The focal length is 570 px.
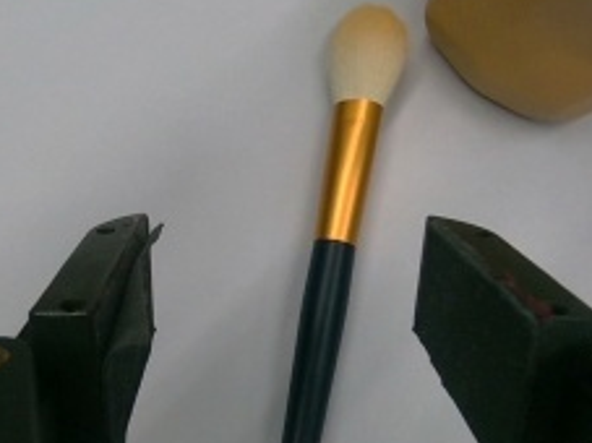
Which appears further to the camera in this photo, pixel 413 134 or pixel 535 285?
pixel 413 134

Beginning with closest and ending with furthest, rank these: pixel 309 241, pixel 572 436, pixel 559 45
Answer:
pixel 572 436, pixel 559 45, pixel 309 241

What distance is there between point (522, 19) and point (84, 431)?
5.73 inches

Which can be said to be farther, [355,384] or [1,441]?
[355,384]

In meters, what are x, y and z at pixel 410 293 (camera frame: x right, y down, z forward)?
(0.033, 0.021, 0.172)

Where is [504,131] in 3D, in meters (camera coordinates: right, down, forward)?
(0.066, -0.029, 0.189)

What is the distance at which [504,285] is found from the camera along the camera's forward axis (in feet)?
0.263

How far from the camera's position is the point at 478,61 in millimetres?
175

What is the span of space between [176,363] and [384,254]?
0.071m

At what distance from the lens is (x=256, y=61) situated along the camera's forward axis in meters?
0.197

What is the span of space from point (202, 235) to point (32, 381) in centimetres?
11.7

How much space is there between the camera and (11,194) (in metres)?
0.181

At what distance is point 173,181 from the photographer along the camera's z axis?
0.183m

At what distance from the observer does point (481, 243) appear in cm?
9.3

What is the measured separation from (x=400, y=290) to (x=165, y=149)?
8.8 cm

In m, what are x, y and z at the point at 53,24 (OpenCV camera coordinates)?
(-0.090, -0.073, 0.202)

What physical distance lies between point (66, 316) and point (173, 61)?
0.147 m

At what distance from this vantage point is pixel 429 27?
0.610 feet

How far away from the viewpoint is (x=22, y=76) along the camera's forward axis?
195 mm

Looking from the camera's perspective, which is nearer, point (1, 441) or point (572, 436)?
point (1, 441)

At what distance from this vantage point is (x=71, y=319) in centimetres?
6.8

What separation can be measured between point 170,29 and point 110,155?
0.170ft

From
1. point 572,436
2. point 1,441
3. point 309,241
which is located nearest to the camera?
point 1,441
